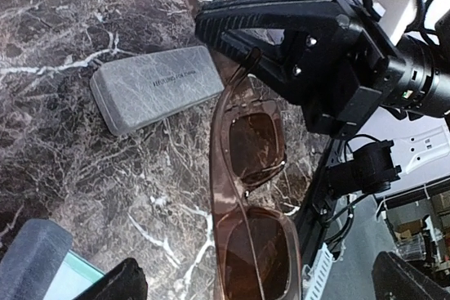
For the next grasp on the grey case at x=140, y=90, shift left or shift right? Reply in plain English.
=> With respect to the fingers, the grey case at x=140, y=90 is located on the left.
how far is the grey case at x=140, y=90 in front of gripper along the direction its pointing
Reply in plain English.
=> Counting only the direction the gripper points, the grey case at x=140, y=90 is ahead of the jaw tips by 176 mm.
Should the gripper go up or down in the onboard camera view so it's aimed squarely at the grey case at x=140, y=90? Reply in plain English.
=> In the camera picture, the vertical way to aim at the grey case at x=140, y=90 is up.
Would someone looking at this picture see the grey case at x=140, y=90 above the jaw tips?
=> Yes.
